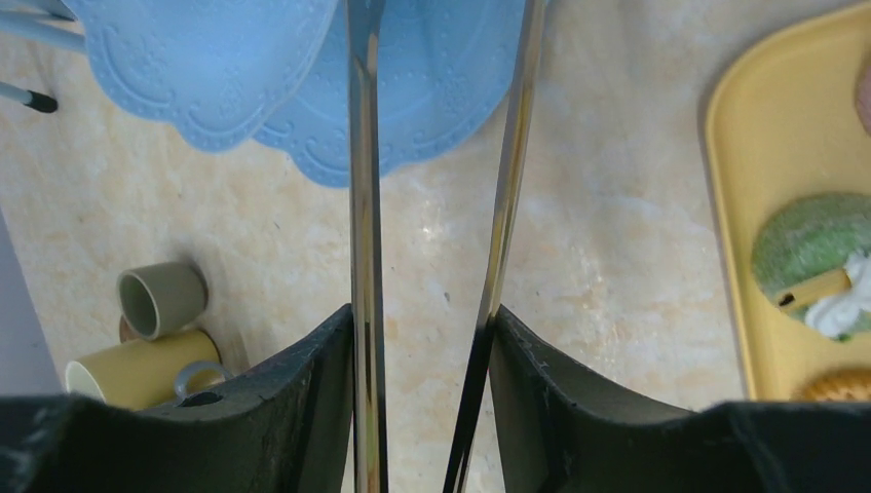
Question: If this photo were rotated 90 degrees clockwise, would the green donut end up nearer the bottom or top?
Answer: bottom

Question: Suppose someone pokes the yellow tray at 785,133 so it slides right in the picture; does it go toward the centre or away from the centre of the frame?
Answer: away from the centre

